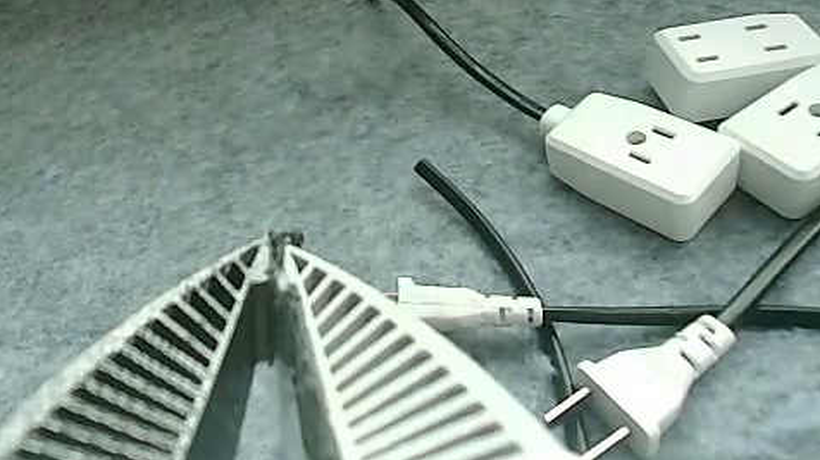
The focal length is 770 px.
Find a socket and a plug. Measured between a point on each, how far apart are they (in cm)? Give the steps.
Socket: at (638, 164), depth ≈ 22.4 cm
Plug: at (638, 388), depth ≈ 18.6 cm
Gap across the image ≈ 5.5 cm
Depth gap = 22.4 - 18.6 = 3.8 cm
Total distance = √(gap across the image² + depth gap²) = √(5.5² + 3.8²) = 6.7 cm
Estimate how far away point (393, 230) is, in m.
0.254
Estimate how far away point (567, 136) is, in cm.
24.0
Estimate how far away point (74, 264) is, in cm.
27.9
